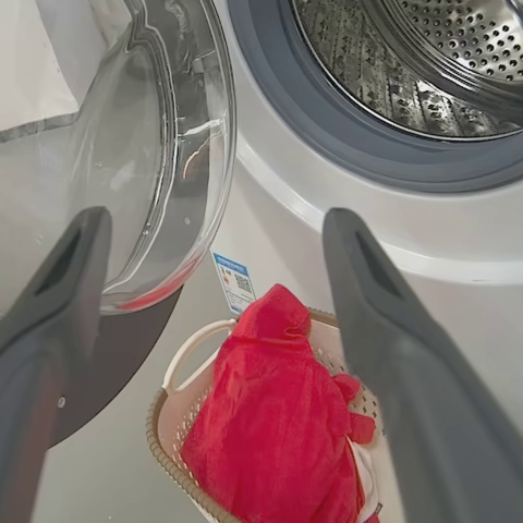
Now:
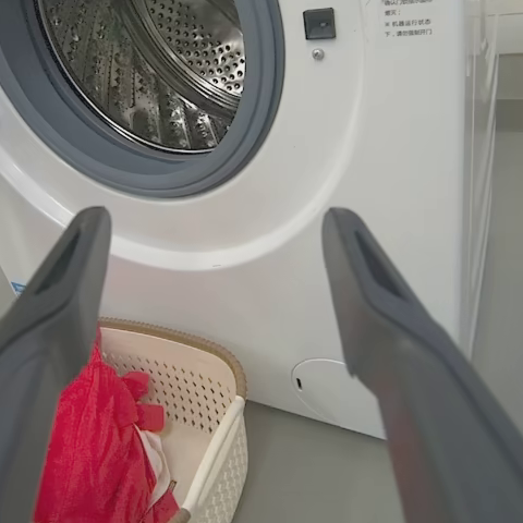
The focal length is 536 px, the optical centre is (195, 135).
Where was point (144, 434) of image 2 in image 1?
[355, 447]
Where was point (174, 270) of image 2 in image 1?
[417, 274]
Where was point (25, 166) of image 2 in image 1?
[250, 134]
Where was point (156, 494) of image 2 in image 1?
[363, 515]
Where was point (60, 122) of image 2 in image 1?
[299, 91]
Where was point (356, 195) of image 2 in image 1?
out of view
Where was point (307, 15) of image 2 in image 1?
out of view
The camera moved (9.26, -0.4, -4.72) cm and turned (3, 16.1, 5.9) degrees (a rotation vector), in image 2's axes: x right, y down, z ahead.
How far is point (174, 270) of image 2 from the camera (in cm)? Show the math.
In image 1: (417, 274)
Lens distortion: small
With the camera's turn undone = (417, 274) rotated by (-3, -16.1, -5.9) degrees = (270, 278)
Shift in x = 270 - 174 = 96 px
Pixels from centre = 270 - 195 = 75 px
Depth = (focal length * move right - pixels from centre * move ahead) / shift = (536 * 9.26 - 75 * (-4.72)) / 96 = (4963.36 - (-354)) / 96 = 5317.36 / 96 = 55.4 cm
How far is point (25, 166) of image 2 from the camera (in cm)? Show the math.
In image 1: (250, 134)
Lens distortion: small
With the camera's turn undone = (250, 134) rotated by (-3, -16.1, -5.9) degrees = (99, 165)
Shift in x = 99 - 25 = 74 px
Pixels from centre = 99 - 195 = -96 px
Depth = (focal length * move right - pixels from centre * move ahead) / shift = (536 * 9.26 - (-96) * (-4.72)) / 74 = (4963.36 - 453.12) / 74 = 4510.24 / 74 = 60.9 cm
